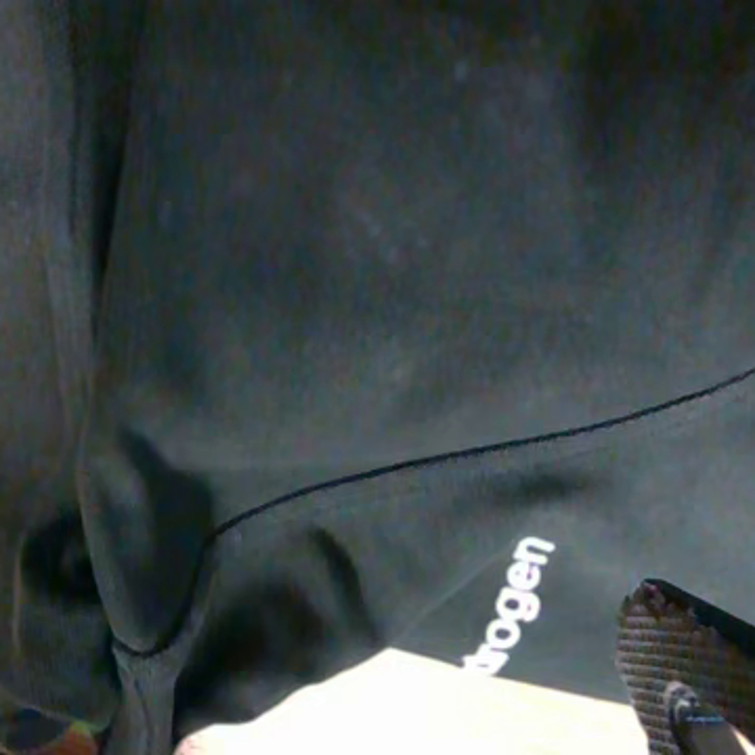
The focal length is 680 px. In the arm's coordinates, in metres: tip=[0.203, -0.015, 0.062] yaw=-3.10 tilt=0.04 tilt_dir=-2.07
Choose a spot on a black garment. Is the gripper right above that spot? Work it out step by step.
Black garment: pixel (330, 294)
Spot straight below the gripper: (287, 414)
Error right in the image ~ 0.009 m
Error up in the image ~ 0.026 m
Image right, in the arm's axes = (cos(yaw), sin(yaw)) = (cos(-3.10), sin(-3.10)) = (-0.999, -0.042)
Image up, in the arm's axes = (-sin(yaw), cos(yaw)) = (0.042, -0.999)
Move = error right * image right + error up * image up = 0.009 * (-0.999, -0.042) + 0.026 * (0.042, -0.999) = (-0.008, -0.026) m
New position = tip + move = (0.203, -0.015) + (-0.008, -0.026) = (0.195, -0.041) m
Distance to move = sqrt((-0.008)**2 + (-0.026)**2) = 0.027 m
Lined up (within 0.02 m)? 0.027 >= 0.02, so no
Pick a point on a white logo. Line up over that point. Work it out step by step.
White logo: pixel (516, 600)
Spot straight below the gripper: (287, 414)
Error right in the image ~ 0.059 m
Error up in the image ~ -0.053 m
Image right, in the arm's axes = (cos(yaw), sin(yaw)) = (cos(-3.10), sin(-3.10)) = (-0.999, -0.042)
Image up, in the arm's axes = (-sin(yaw), cos(yaw)) = (0.042, -0.999)
Move = error right * image right + error up * image up = 0.059 * (-0.999, -0.042) + (-0.053) * (0.042, -0.999) = (-0.061, 0.050) m
New position = tip + move = (0.203, -0.015) + (-0.061, 0.050) = (0.142, 0.035) m
Distance to move = sqrt((-0.061)**2 + 0.050**2) = 0.079 m
Lined up before the move (within 0.02 m)? 0.079 >= 0.02, so no
